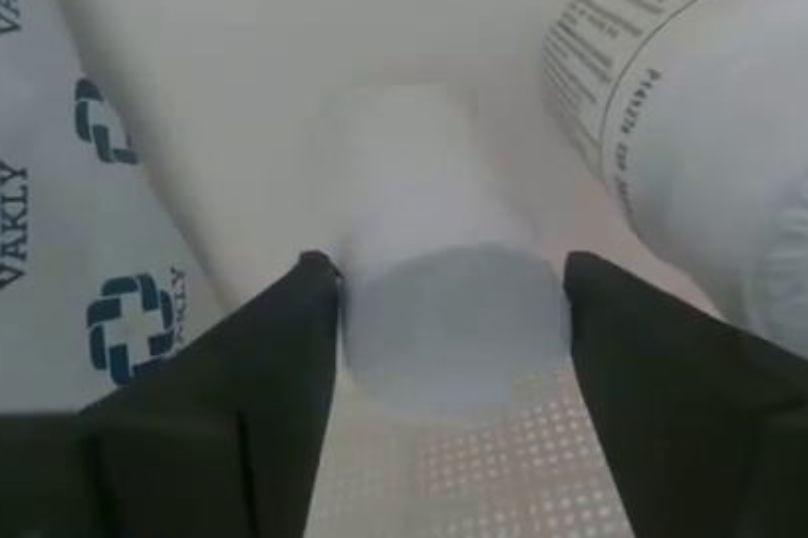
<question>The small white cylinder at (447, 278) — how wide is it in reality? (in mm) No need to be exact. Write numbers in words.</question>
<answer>Twenty-nine millimetres</answer>
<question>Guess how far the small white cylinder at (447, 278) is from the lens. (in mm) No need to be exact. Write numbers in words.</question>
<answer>Ninety-one millimetres</answer>
